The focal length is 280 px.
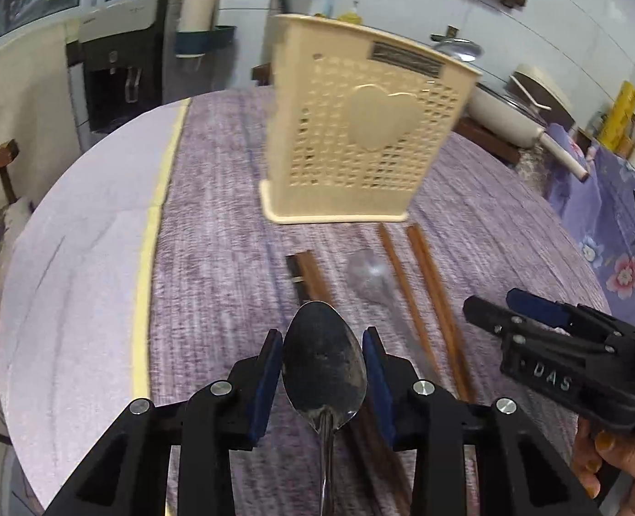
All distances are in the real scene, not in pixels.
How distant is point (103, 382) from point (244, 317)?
98 mm

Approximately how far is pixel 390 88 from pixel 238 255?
0.493ft

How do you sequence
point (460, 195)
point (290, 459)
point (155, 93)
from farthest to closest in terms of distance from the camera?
point (155, 93) > point (460, 195) > point (290, 459)

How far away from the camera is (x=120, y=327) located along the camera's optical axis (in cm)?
13.6

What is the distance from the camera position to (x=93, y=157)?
0.241 meters

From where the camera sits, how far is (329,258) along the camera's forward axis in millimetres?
204

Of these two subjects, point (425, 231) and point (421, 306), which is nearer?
point (421, 306)

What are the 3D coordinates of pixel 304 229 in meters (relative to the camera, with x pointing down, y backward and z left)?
(-0.023, -0.220, 0.010)

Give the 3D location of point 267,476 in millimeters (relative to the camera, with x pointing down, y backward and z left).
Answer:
(106, -104, 25)

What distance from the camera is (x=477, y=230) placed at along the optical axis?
0.895 feet

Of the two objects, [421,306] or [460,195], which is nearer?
[421,306]

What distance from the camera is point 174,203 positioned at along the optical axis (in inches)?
8.38

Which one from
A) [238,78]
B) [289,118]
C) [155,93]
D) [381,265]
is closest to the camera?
[289,118]

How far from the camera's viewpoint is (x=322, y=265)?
199 millimetres

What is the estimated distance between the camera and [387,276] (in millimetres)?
203

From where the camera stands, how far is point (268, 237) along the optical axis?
0.207 meters

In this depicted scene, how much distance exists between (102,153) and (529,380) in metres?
0.430

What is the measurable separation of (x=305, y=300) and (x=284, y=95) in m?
0.126

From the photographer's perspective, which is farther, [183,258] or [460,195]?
[460,195]

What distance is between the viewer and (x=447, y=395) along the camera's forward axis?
6.9 cm

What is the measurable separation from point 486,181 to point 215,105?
0.441 metres

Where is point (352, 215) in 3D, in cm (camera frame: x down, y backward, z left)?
(-3.6, -23.4, -2.9)

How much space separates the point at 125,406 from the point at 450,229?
0.998 ft
